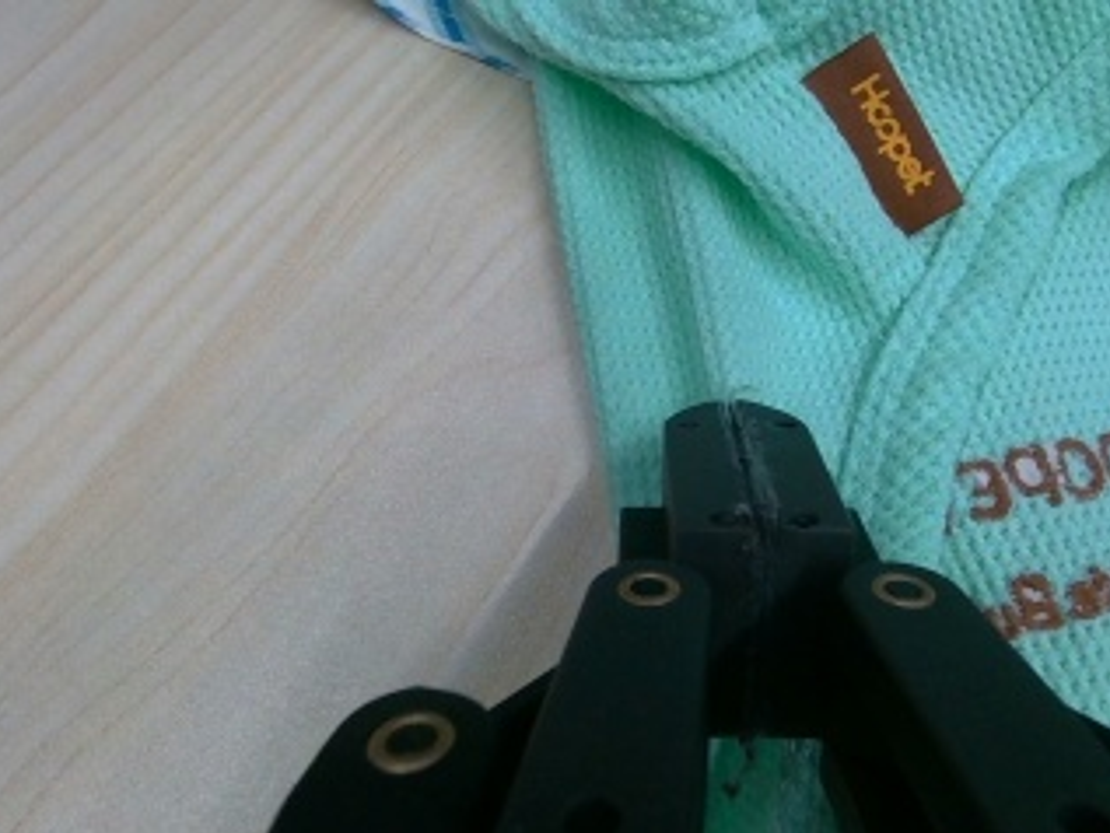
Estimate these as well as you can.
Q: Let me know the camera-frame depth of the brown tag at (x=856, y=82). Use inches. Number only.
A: 5.0
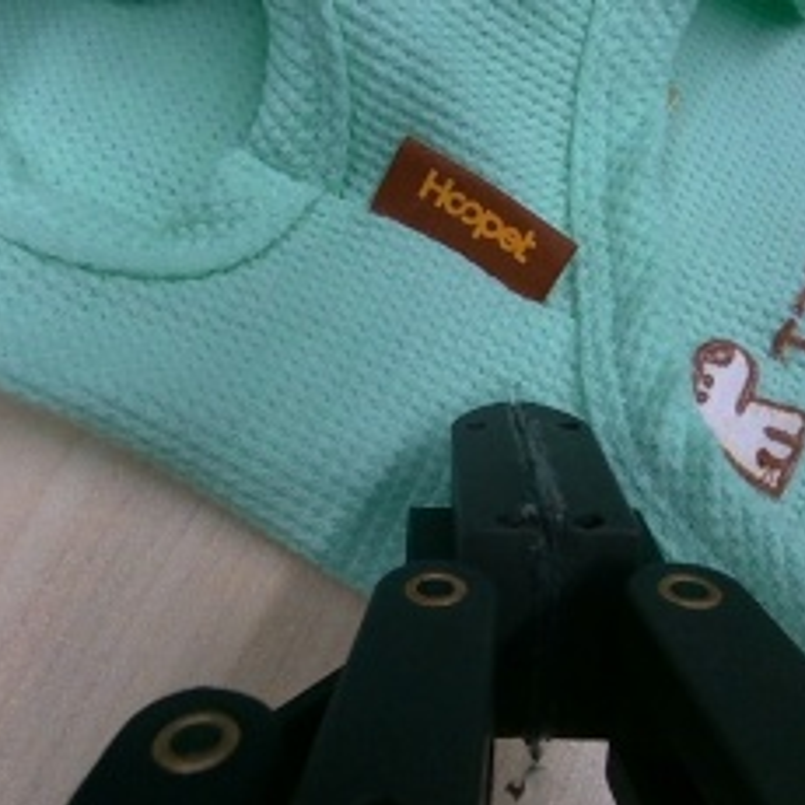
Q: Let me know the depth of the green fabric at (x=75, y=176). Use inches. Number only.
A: 3.8
